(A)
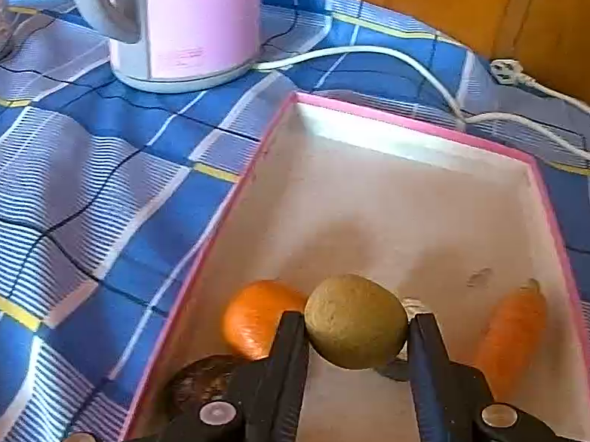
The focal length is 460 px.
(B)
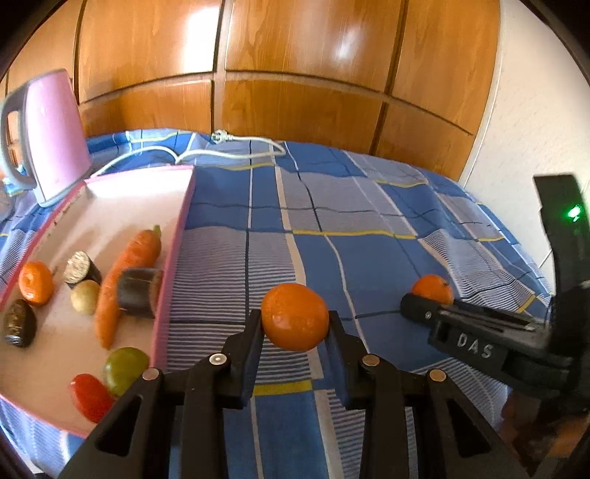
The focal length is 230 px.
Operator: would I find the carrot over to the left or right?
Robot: Left.
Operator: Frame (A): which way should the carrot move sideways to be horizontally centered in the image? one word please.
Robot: Left.
